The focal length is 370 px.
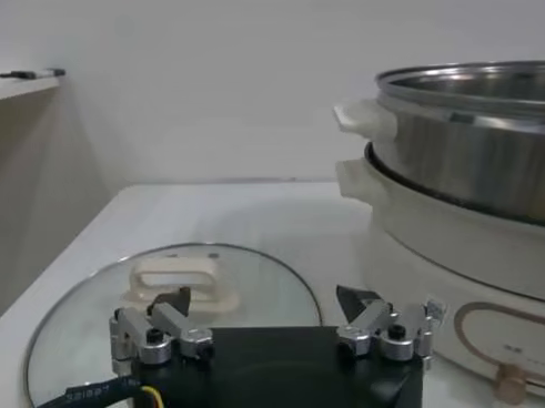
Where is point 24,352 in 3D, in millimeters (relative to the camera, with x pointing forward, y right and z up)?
(327, -236, -141)

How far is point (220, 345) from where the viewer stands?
0.164m

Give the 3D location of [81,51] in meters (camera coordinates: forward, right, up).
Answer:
(0.606, -0.331, 0.264)

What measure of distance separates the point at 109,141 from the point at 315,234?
430 millimetres

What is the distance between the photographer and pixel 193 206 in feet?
2.005

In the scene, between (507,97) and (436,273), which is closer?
(436,273)

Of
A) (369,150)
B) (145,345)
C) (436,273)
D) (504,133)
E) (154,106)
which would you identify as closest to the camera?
(145,345)

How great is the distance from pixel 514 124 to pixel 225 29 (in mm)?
495

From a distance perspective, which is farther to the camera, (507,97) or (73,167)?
(73,167)

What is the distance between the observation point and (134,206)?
0.614 m

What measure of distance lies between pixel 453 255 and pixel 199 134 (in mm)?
501

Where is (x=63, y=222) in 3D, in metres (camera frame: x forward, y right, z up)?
(0.739, -0.443, -0.039)

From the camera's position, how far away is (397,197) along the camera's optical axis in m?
0.311

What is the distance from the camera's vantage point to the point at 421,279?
311 mm

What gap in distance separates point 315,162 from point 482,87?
1.042 feet

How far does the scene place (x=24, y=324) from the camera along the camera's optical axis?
0.360 m

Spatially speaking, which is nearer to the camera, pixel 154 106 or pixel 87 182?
pixel 154 106

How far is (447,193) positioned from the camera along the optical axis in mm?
269

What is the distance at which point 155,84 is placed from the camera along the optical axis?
631mm

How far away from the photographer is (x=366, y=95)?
64.3cm

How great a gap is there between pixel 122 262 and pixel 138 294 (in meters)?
0.129

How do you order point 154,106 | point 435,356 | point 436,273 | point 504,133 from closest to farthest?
point 504,133 < point 436,273 < point 435,356 < point 154,106

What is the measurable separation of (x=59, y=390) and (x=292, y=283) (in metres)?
0.249
